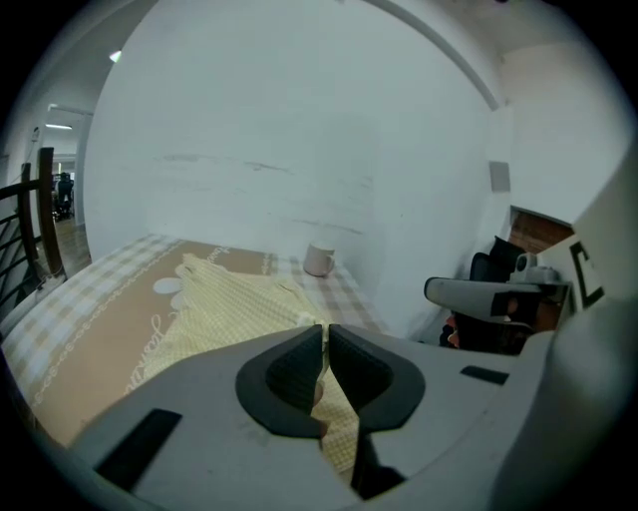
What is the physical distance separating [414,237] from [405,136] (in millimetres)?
443

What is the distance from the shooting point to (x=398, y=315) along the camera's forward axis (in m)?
0.850

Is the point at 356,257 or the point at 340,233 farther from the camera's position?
the point at 356,257

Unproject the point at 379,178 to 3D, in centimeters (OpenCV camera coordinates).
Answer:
(21.5, -28.5, 51.0)

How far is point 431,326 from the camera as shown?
106.8 cm

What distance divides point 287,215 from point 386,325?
43.6 cm

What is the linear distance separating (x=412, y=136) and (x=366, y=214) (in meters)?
0.394

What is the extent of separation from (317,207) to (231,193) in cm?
28.8

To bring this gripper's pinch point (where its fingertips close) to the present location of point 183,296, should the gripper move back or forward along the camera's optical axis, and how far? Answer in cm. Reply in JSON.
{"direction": "forward", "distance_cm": 11.5}

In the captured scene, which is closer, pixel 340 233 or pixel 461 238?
pixel 340 233

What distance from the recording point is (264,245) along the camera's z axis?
51.0cm

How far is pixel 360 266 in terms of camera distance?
0.635 m

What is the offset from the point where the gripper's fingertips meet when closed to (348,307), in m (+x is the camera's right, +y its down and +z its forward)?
(0.056, 0.078, 0.242)

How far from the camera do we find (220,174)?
1.284 ft

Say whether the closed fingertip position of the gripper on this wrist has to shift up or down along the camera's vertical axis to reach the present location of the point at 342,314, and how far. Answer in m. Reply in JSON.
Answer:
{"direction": "down", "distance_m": 0.084}

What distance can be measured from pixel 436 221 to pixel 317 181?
625 mm

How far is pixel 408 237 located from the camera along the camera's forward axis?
63.8 centimetres

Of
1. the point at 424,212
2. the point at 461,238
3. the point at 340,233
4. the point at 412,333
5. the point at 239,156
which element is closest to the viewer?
the point at 239,156

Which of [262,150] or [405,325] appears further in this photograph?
[405,325]

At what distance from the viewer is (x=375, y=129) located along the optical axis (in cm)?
43.5

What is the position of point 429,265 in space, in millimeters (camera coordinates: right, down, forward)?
(611, 67, 753)

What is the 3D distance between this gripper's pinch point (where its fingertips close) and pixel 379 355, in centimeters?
5.1

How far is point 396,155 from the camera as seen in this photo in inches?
19.18

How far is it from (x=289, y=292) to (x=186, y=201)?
46.6cm

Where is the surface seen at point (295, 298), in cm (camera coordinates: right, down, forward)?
(-5.9, 10.0, 32.5)

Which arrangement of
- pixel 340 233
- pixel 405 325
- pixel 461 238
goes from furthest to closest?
pixel 405 325
pixel 461 238
pixel 340 233

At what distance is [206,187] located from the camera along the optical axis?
0.394 metres
